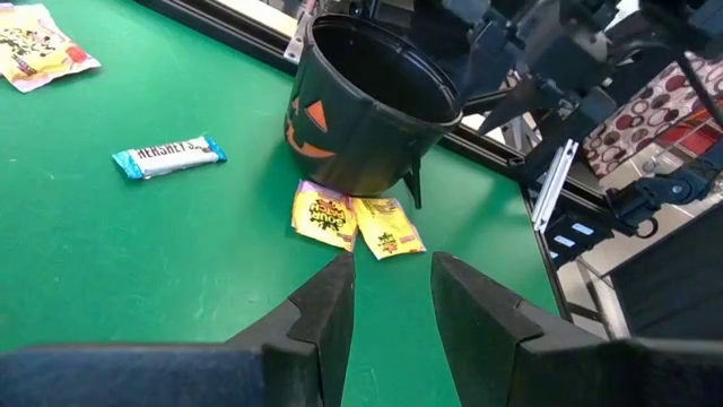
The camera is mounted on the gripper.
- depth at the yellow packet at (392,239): 40.2 cm
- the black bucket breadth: 18.4 cm
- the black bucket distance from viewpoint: 31.0 cm
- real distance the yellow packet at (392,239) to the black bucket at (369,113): 14.9 cm
